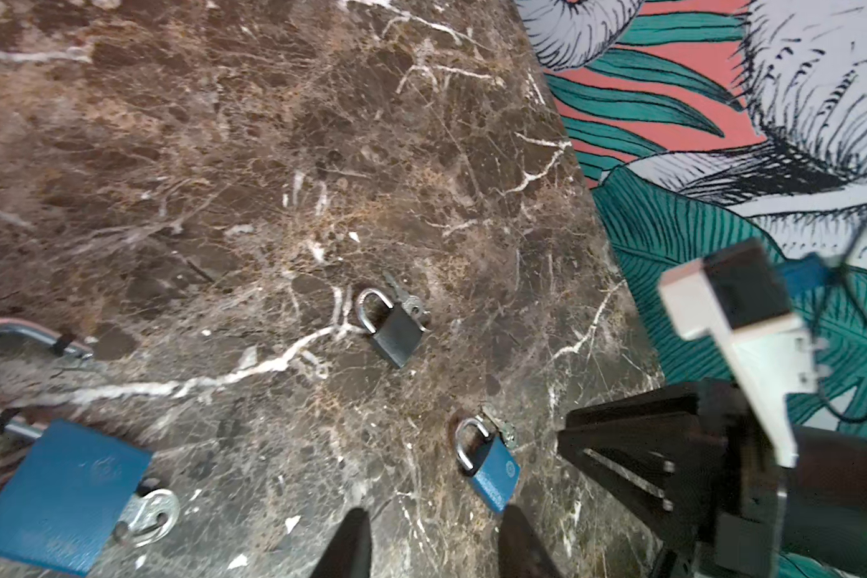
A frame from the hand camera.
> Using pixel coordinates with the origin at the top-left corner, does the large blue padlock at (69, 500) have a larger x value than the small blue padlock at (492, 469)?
No.
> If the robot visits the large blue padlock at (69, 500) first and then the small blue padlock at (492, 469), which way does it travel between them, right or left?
Right.
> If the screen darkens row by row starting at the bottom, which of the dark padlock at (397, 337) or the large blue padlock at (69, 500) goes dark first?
The large blue padlock.
